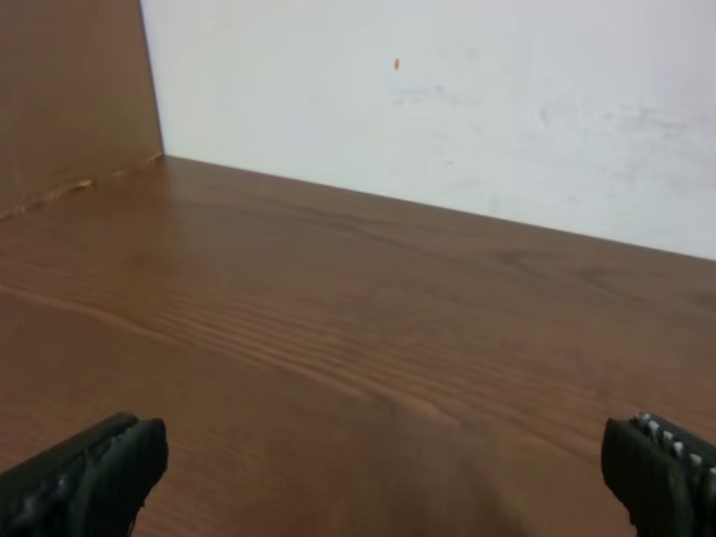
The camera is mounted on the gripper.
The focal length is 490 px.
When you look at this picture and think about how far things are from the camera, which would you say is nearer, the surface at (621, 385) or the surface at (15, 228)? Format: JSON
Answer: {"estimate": "surface at (621, 385)"}
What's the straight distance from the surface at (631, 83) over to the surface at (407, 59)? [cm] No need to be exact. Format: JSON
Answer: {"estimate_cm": 25}
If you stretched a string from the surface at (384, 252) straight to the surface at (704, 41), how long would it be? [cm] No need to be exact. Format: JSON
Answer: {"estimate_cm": 38}
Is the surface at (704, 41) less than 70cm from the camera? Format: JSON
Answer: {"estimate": true}
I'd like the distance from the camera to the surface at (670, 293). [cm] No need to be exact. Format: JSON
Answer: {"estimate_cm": 47}
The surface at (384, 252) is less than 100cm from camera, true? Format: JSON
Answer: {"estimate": true}
